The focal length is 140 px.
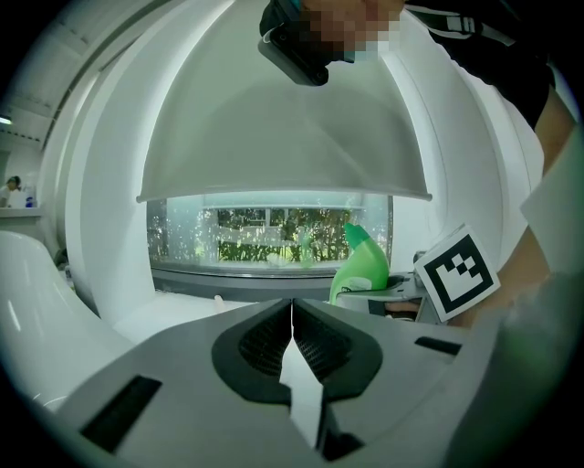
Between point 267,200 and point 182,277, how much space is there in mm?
488

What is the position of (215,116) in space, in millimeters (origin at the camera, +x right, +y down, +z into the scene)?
(-191, -297, 262)

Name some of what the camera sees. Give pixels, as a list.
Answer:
- wide glass window (273, 232)

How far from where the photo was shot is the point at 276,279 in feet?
1.552

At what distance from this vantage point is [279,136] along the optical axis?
0.887 ft

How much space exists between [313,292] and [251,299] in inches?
7.70

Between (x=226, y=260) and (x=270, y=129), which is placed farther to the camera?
(x=226, y=260)

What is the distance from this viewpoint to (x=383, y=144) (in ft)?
0.908

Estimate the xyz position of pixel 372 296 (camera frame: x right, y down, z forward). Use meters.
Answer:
(0.096, 0.075, 0.140)

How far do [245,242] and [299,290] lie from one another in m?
0.400

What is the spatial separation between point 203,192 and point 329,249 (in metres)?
0.565

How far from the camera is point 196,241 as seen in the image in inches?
25.13

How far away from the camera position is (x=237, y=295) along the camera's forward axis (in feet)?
1.302

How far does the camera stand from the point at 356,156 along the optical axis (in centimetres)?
27.5

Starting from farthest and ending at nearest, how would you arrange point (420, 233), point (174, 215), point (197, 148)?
point (174, 215) → point (420, 233) → point (197, 148)

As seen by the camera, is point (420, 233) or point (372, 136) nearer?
point (372, 136)

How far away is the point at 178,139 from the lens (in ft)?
0.855

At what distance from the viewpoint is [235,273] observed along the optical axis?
0.496 m
